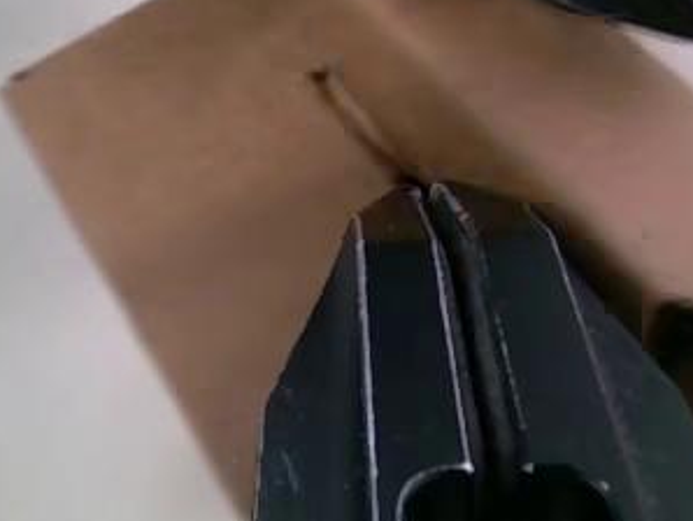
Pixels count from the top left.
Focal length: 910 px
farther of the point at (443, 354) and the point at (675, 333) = point at (675, 333)
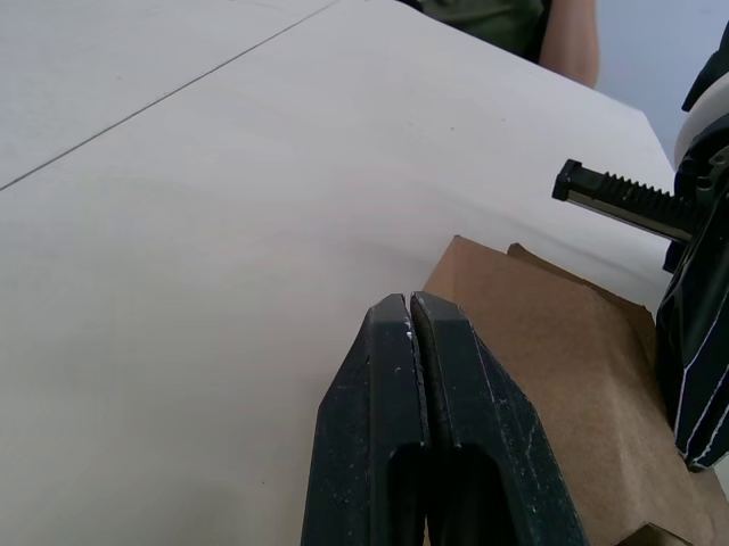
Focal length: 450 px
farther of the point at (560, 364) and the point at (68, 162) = point at (68, 162)
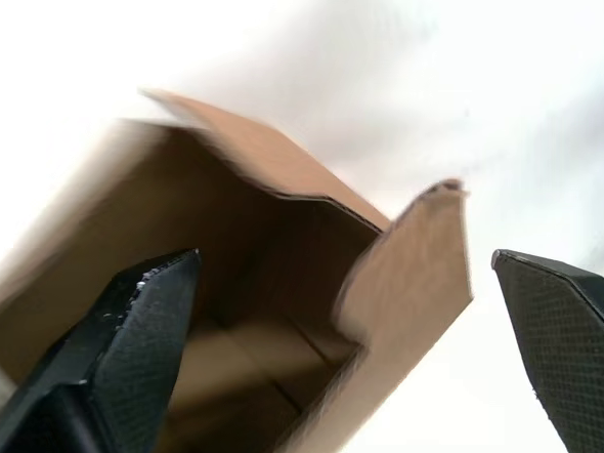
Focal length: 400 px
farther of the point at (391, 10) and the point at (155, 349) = point at (391, 10)
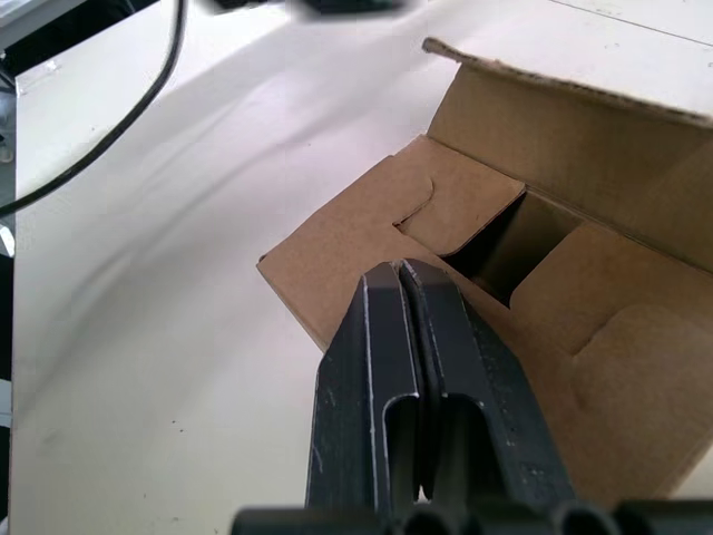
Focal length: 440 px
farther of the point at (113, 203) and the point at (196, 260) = point at (113, 203)
